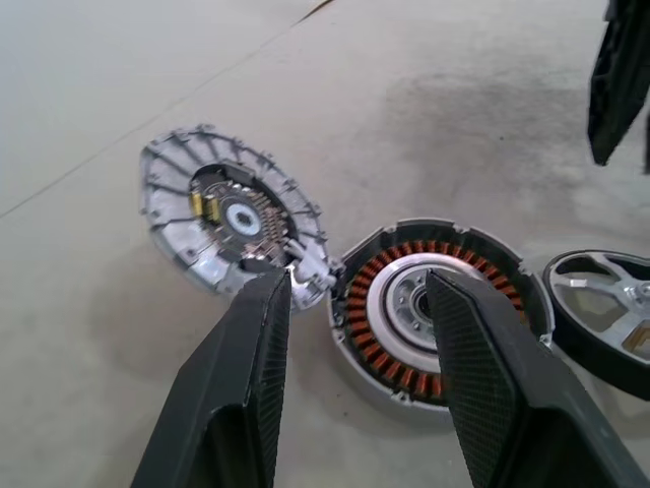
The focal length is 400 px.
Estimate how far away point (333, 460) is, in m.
0.157
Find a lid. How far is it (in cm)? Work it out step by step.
Location: (226, 214)
Edge pixels: (154, 140), (316, 302)
Span in the image = √((316 - 154)² + (302 - 140)²) = 229 px
Actual span ≈ 8.4 cm
Depth = focal length · actual span / span in the image = 400 · 8.4 / 229 = 14.7 cm
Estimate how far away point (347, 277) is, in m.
0.189
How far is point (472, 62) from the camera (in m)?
0.352
